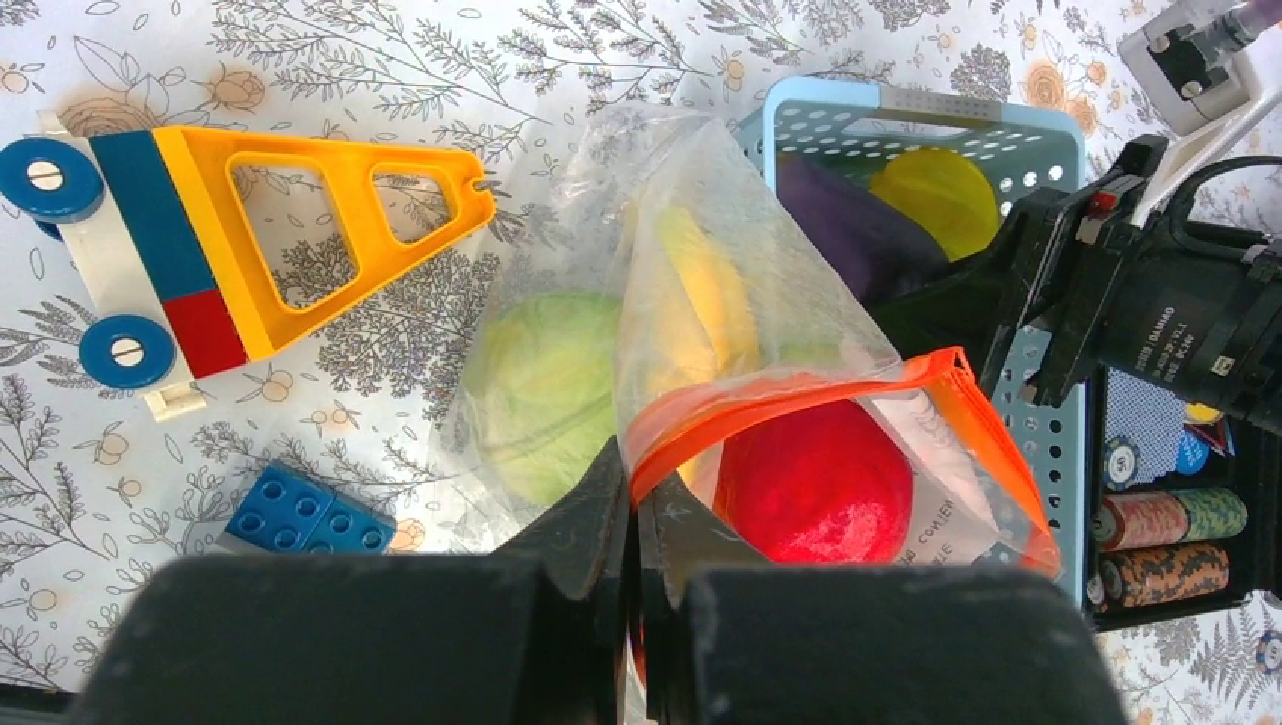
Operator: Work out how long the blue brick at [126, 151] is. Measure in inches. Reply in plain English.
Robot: Maybe 2.5 inches.
